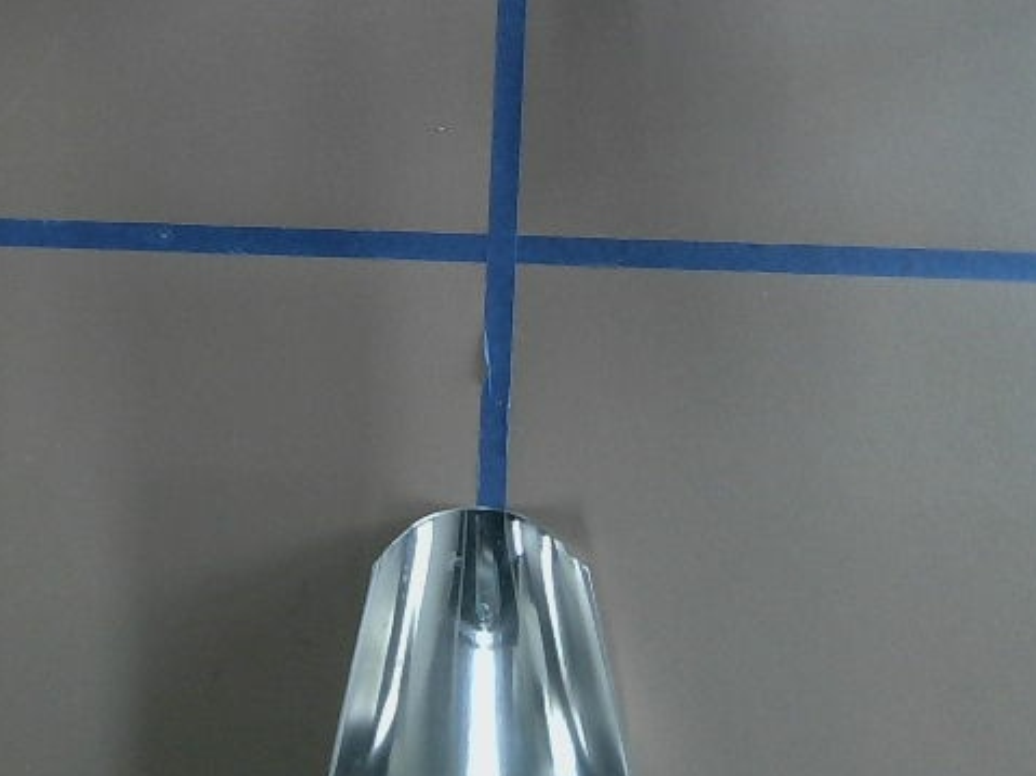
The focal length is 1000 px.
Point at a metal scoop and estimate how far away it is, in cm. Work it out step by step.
Location: (457, 599)
Opposite edges: (355, 650), (602, 650)
Apparent size = 602 − 355 = 247 px
Physical size ≈ 8.1 cm
Depth = focal length × physical size / apparent size = 1000 × 8.1 / 247 = 32.8 cm
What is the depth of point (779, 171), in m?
0.344
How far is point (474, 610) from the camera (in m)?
0.328
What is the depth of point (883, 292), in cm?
34.2
